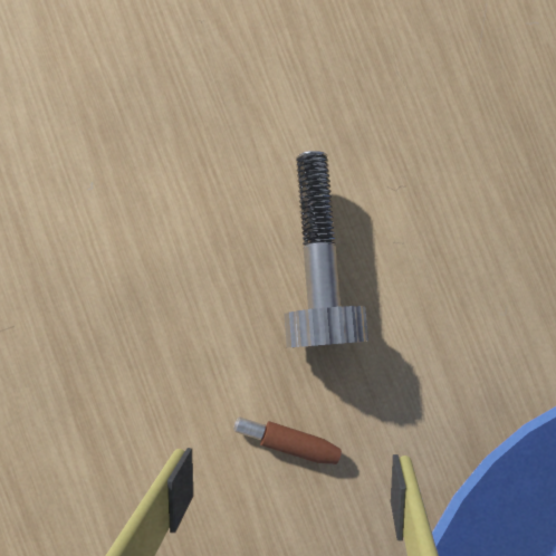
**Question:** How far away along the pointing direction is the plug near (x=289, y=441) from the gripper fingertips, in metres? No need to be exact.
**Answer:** 0.05 m

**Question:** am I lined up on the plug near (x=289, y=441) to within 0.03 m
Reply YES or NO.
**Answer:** YES

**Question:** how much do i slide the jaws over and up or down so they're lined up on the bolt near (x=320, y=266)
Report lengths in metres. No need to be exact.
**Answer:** right: 0.01 m and up: 0.05 m

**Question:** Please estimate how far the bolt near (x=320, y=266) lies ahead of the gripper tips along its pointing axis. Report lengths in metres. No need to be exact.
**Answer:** 0.05 m

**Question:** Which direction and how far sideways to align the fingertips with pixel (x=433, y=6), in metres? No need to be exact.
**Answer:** right: 0.05 m

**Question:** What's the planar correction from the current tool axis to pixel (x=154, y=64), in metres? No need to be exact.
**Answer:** left: 0.06 m and up: 0.12 m

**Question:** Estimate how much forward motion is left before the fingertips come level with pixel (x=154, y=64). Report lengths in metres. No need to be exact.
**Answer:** 0.08 m

